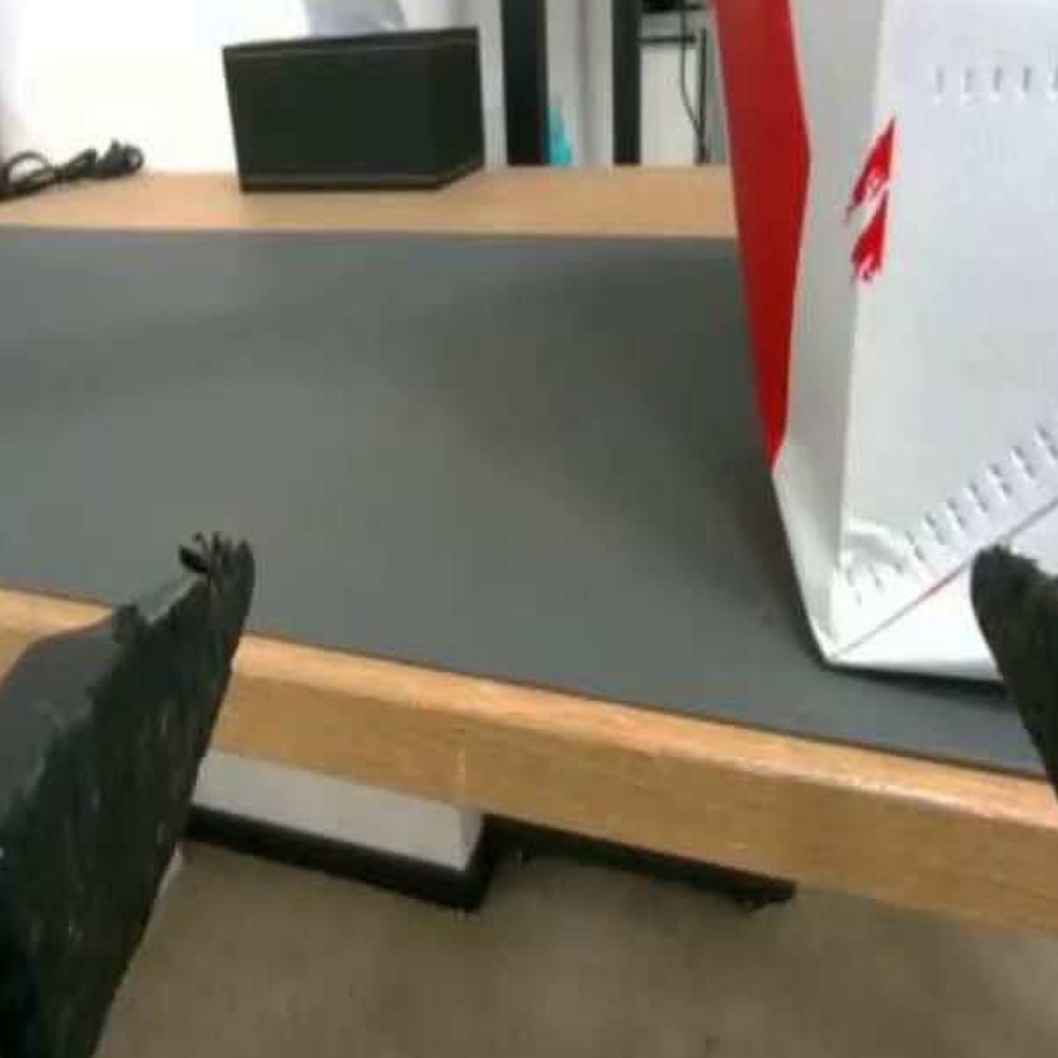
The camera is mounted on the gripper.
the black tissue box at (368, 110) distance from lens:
73.7 centimetres
